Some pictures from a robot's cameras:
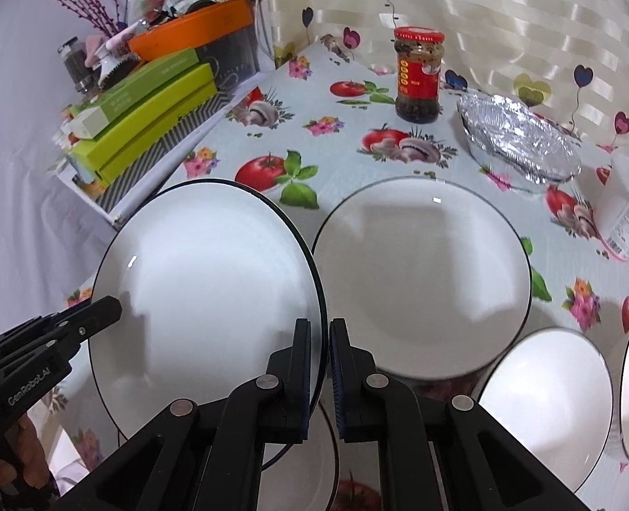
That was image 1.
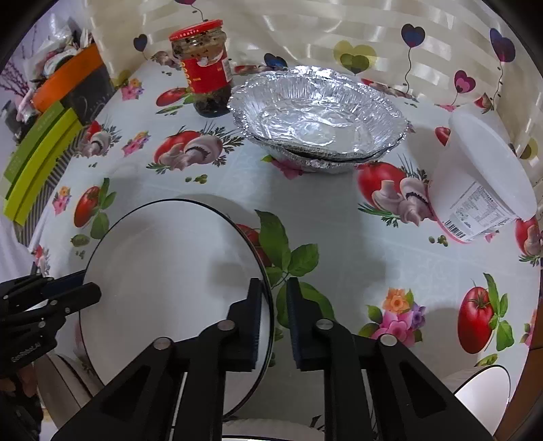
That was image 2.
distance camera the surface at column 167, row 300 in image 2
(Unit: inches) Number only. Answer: 5.8
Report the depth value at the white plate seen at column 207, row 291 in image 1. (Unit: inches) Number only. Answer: 6.1
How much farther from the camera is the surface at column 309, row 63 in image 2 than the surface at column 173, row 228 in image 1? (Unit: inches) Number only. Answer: 4.5
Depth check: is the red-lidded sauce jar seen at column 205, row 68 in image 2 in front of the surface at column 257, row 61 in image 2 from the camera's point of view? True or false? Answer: true
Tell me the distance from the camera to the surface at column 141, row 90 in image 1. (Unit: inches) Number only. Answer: 12.7
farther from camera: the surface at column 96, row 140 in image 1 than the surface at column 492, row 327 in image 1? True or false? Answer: true
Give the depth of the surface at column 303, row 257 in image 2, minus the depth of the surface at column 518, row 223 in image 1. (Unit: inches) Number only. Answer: -2.7
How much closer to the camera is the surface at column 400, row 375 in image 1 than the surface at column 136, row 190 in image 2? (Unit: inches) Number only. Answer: 1.9
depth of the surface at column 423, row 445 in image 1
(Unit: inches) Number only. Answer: 1.9
